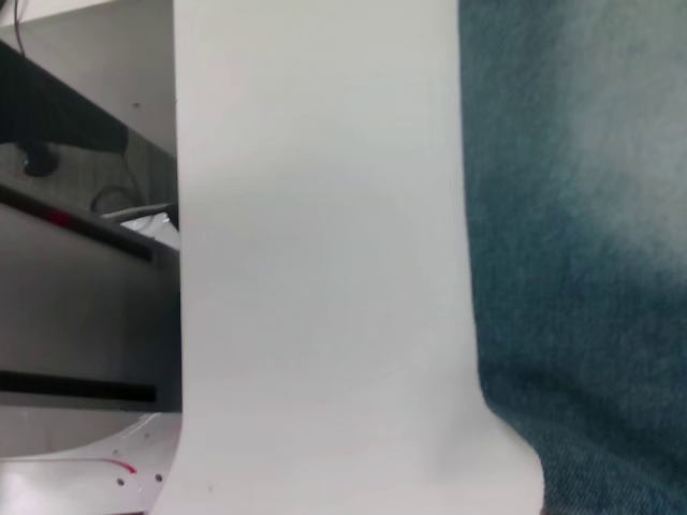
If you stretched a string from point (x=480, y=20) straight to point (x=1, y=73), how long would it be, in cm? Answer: 59.1
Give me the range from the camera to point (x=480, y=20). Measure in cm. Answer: 25.8
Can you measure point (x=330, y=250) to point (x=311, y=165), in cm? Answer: 3.9
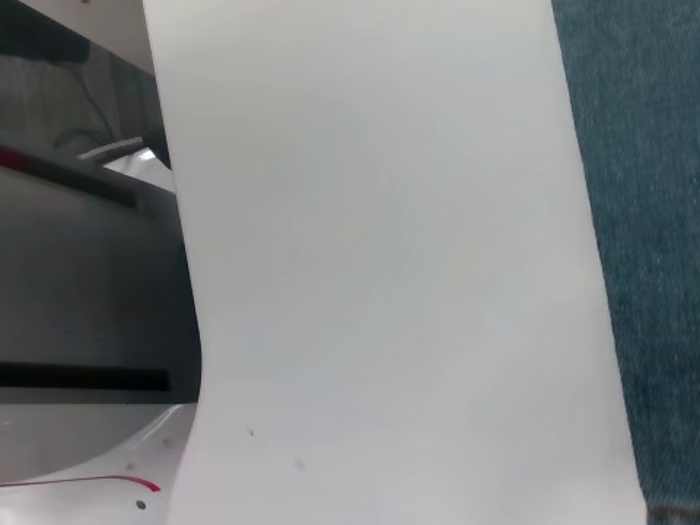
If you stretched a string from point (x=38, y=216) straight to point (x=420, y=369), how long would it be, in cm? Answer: 42.0
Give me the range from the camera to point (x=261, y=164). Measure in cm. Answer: 27.1
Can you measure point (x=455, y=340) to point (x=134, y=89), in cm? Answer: 101.2
